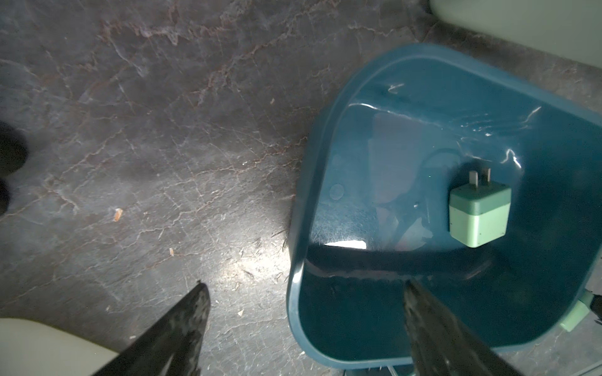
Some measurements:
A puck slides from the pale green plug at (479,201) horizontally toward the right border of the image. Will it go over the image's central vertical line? no
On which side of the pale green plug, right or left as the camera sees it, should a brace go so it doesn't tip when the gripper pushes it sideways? right
